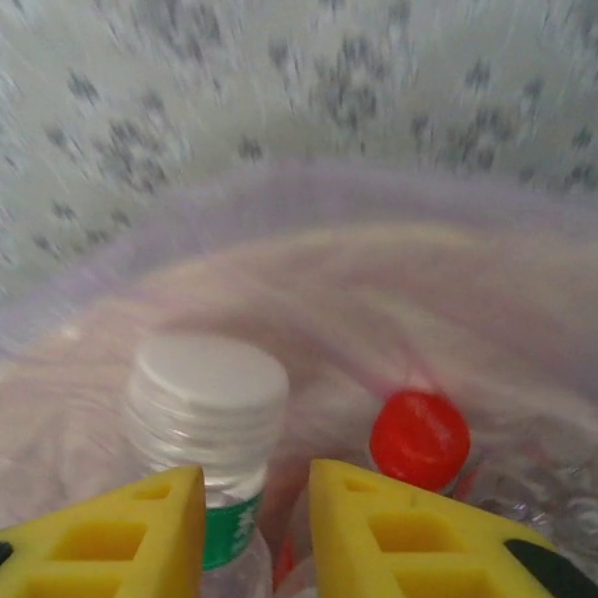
The side-to-side move that centers the gripper on the red cap is 5.1 centimeters right.
Relative to where the gripper currently aims, the bottle @ (207, 395) lies 1.1 centimeters left and 0.1 centimeters up.
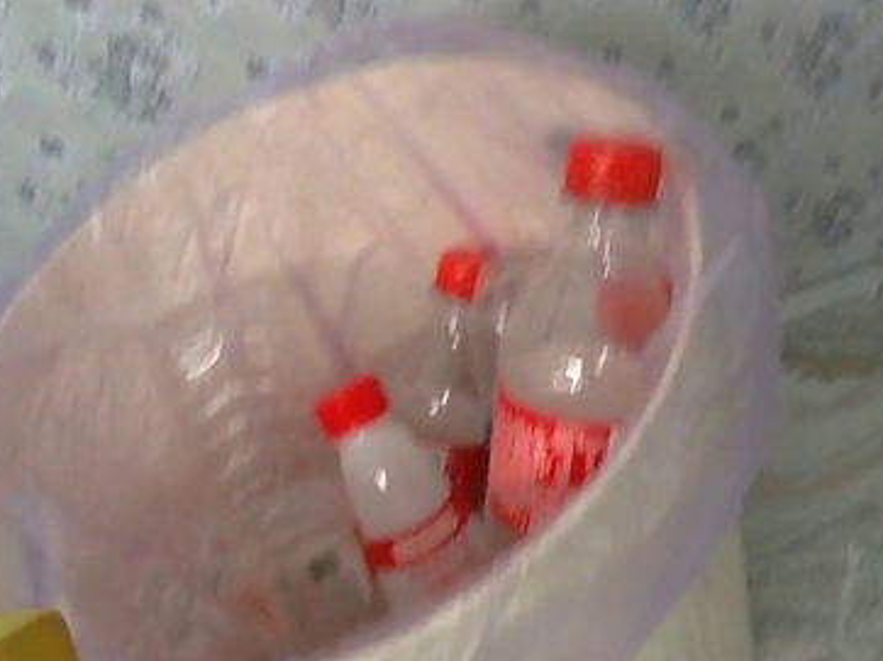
The side-to-side move that centers the gripper on the red cap @ (613, 169) is 2.4 centimeters right.
